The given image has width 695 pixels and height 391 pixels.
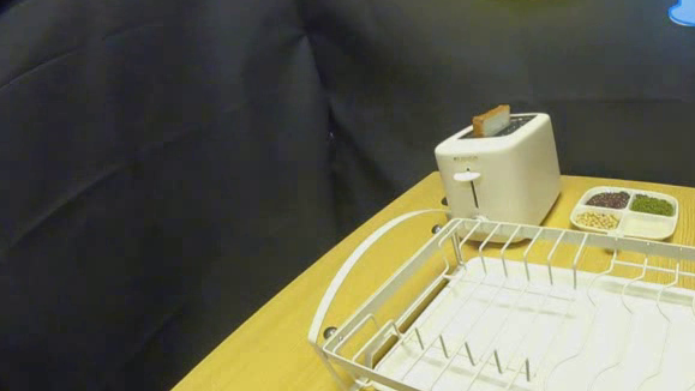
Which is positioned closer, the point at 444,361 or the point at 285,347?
the point at 444,361

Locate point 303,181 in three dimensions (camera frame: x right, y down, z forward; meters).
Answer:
(-0.111, -0.043, 0.985)

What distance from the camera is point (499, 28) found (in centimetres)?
67.9

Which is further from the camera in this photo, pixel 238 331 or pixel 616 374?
pixel 238 331

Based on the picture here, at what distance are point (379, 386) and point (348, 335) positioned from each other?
0.064 meters

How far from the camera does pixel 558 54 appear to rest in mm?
623

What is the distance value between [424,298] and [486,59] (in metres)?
0.572

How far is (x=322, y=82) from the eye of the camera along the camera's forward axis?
1037mm

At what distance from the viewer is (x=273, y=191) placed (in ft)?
3.069

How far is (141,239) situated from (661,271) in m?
0.882

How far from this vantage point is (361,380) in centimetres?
33.9

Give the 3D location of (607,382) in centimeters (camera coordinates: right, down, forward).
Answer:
(21.1, 16.9, 23.5)

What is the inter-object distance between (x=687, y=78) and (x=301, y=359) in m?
0.775

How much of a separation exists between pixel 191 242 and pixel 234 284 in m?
0.154

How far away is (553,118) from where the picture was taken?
678 millimetres

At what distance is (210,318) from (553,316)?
733 millimetres

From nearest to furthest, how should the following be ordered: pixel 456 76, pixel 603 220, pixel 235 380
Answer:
1. pixel 235 380
2. pixel 603 220
3. pixel 456 76

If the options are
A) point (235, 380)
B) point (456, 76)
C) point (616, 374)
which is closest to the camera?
point (616, 374)

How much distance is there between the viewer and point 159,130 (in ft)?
2.492

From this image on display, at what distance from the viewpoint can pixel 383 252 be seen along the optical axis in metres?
0.606

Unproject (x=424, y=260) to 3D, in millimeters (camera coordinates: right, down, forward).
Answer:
(84, 82, 420)

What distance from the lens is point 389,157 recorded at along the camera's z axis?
0.991 m
